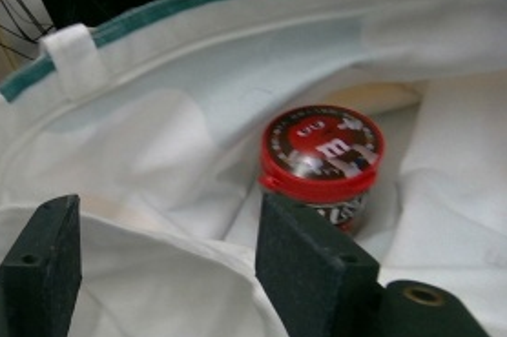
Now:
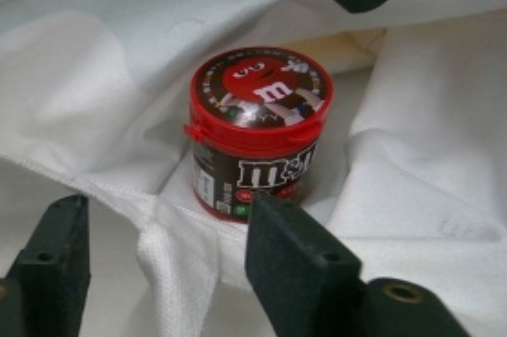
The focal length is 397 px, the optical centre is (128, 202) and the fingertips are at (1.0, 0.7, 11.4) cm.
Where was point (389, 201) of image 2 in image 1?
[438, 235]
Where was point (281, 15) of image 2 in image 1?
[336, 78]
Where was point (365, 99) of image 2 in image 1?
[413, 139]
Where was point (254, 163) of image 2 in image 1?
[318, 206]
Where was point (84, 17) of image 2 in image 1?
[171, 92]
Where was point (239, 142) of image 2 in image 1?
[306, 191]
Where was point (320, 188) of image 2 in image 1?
[375, 221]
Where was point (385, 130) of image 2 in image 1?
[433, 169]
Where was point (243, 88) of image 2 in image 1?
[307, 145]
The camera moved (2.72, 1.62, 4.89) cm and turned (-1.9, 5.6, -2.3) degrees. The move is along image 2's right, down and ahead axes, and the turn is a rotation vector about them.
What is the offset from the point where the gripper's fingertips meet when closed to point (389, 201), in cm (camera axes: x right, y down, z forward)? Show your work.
Same point in image 1: (438, 235)
Lens distortion: small
With the camera's turn undone = (438, 235) rotated by (1.9, -5.6, 2.3) degrees = (378, 231)
Shift in y = 231 - 201 = 30 px
Pixels from centre = 231 - 202 = 29 px
Depth = (focal length * move down - pixels from centre * move ahead) / shift = (397 * 1.62 - 29 * 4.89) / 30 = (643.14 - 141.81) / 30 = 501.33 / 30 = 16.7 cm
Right of the camera = (x - centre x) * depth / focal length = (389 - 128) * 16.7 / 397 = 11.0 cm
Down from the camera = (y - centre y) * depth / focal length = (201 - 202) * 16.7 / 397 = 0.0 cm
Offset = (right, down, depth) - fingertips = (11.0, 0.0, 16.7) - (1.0, 0.7, 11.4) = (10.0, -0.7, 5.3) cm
Between the fingers? no
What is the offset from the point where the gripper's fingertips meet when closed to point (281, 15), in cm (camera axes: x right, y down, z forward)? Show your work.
Same point in image 1: (336, 78)
Lens distortion: small
With the camera's turn undone = (336, 78) rotated by (1.9, -5.6, 2.3) degrees = (295, 77)
Shift in y = 77 - 15 = 62 px
Pixels from centre = 77 - 202 = -125 px
Depth = (focal length * move down - pixels from centre * move ahead) / shift = (397 * 1.62 - (-125) * 4.89) / 62 = (643.14 - (-611.25)) / 62 = 1254.39 / 62 = 20.2 cm
Right of the camera = (x - centre x) * depth / focal length = (281 - 128) * 20.2 / 397 = 7.8 cm
Down from the camera = (y - centre y) * depth / focal length = (15 - 202) * 20.2 / 397 = -9.5 cm
Offset = (right, down, depth) - fingertips = (7.8, -9.5, 20.2) - (1.0, 0.7, 11.4) = (6.8, -10.2, 8.8) cm
Between the fingers? no
